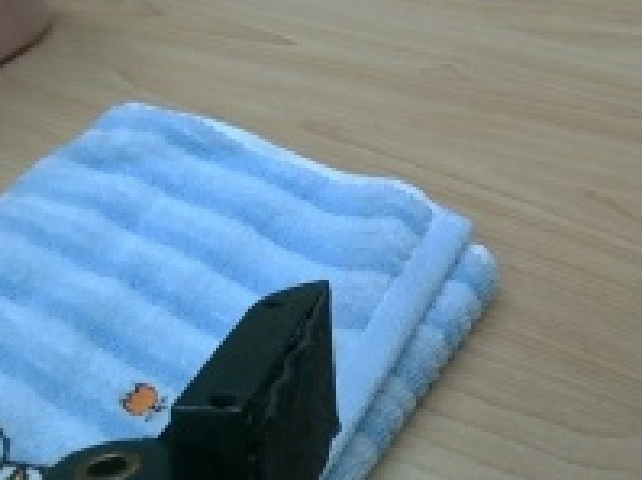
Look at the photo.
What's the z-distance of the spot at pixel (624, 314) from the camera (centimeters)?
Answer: 20.5
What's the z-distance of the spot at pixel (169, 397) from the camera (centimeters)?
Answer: 19.1
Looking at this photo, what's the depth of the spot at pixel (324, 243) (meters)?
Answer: 0.221
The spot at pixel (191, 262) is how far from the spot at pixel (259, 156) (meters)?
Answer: 0.047
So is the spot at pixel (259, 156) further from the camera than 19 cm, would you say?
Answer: yep
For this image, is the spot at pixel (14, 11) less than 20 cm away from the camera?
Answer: nope
